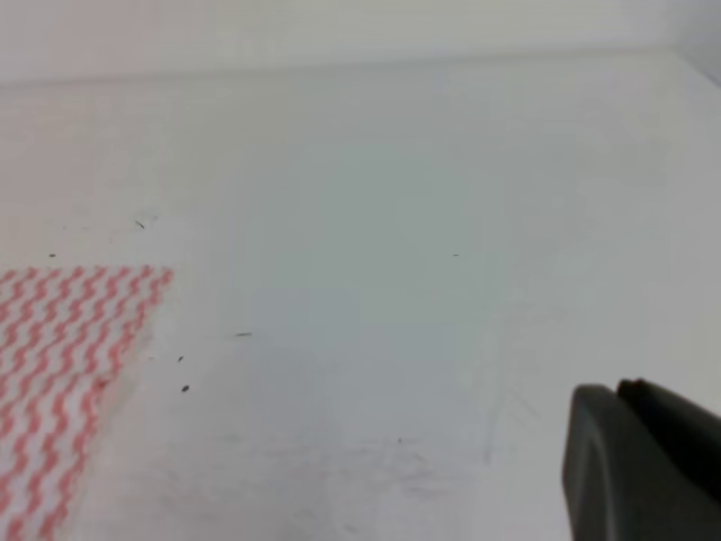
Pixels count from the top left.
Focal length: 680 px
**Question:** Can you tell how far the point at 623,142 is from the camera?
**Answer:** From where the picture was taken, the point at 623,142 is about 54.4 centimeters away.

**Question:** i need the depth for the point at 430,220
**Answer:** The range from the camera to the point at 430,220 is 46.1 centimeters.

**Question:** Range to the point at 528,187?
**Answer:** The z-distance from the camera to the point at 528,187 is 49.1 centimeters.

